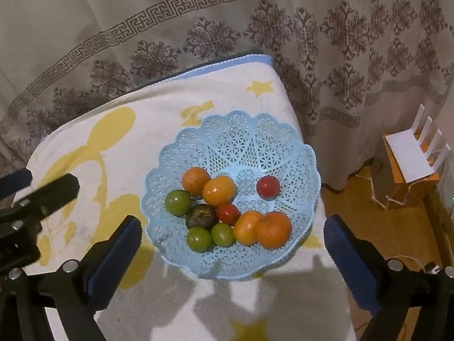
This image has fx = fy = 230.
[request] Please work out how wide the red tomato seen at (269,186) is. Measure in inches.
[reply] 1.1 in
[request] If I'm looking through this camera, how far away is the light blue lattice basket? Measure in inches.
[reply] 12.8 in
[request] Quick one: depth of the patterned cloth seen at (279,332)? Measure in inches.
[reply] 7.3 in
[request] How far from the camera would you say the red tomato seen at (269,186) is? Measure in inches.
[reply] 10.7 in
